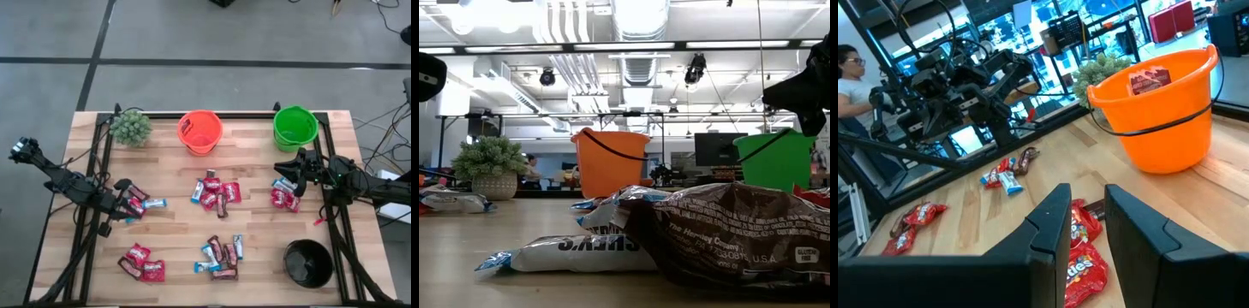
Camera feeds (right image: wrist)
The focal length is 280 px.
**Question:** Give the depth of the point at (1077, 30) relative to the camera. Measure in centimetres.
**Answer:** 330.7 centimetres.

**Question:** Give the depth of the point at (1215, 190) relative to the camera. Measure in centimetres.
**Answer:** 31.2 centimetres.

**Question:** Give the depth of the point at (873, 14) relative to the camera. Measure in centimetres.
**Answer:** 256.4 centimetres.

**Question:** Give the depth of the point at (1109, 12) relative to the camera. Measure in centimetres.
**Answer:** 354.7 centimetres.

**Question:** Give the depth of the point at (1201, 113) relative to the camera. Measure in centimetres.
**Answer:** 31.2 centimetres.

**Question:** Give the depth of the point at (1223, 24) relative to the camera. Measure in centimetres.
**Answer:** 316.6 centimetres.

